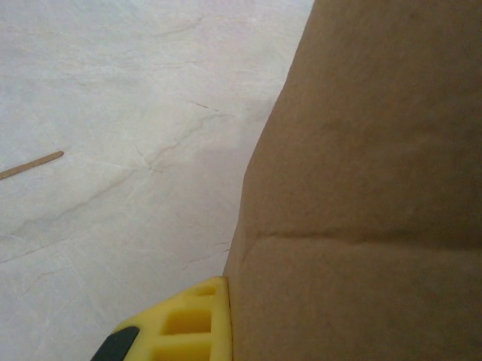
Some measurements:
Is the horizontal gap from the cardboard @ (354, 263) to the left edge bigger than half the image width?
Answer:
yes
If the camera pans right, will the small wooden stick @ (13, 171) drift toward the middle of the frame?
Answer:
no
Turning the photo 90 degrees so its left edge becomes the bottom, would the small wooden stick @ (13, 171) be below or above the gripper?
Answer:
below
